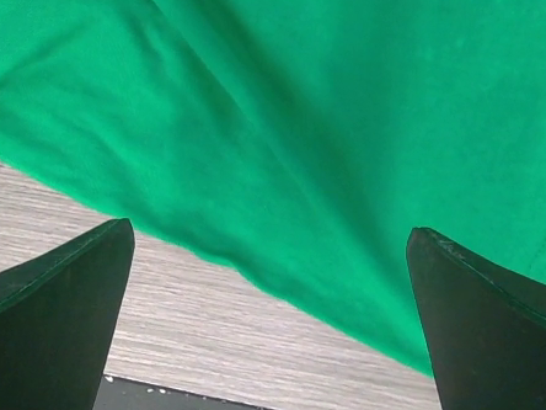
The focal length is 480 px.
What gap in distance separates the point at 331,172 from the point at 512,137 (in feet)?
0.245

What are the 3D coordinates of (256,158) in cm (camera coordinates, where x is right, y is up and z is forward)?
(-0.7, 2.1, 21.0)

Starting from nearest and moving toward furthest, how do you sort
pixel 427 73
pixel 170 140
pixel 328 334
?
pixel 427 73, pixel 170 140, pixel 328 334

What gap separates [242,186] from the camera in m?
0.216

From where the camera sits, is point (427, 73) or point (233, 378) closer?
point (427, 73)

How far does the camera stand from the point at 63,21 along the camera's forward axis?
0.198 metres

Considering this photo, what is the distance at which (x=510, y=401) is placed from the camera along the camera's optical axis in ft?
0.284

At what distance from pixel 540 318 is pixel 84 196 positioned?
0.659 feet

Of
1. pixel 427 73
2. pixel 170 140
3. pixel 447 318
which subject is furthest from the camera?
pixel 170 140

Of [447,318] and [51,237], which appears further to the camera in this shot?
[51,237]

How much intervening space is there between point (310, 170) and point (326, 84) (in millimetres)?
37

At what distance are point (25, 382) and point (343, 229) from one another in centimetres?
14.9

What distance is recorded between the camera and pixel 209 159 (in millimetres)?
213

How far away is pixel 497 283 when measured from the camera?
3.80 inches

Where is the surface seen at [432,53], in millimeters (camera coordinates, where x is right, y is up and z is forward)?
(62, 59, 185)

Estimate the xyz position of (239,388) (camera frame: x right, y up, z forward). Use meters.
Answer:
(-0.018, -0.098, 0.262)

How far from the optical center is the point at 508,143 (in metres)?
0.194

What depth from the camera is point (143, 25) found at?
195mm

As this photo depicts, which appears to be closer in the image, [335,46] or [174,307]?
[335,46]

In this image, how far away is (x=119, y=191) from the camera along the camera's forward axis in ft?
0.732

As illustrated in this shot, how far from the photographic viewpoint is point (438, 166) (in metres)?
0.201

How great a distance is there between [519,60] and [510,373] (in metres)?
0.139

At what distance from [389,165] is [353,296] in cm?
6.5
